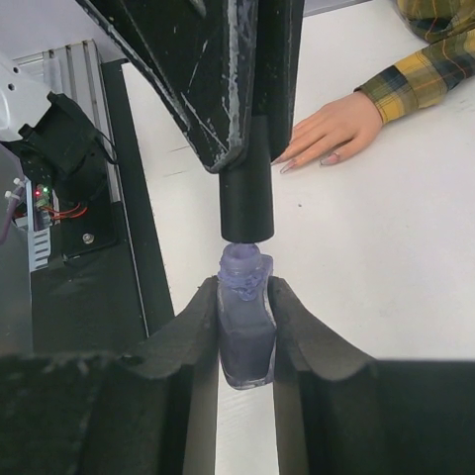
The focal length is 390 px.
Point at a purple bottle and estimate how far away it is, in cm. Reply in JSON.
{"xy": [247, 350], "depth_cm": 11.5}
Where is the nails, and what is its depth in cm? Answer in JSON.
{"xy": [331, 159], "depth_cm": 51.4}
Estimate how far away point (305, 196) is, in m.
0.508
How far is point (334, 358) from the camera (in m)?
0.075
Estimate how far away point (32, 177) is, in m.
0.445
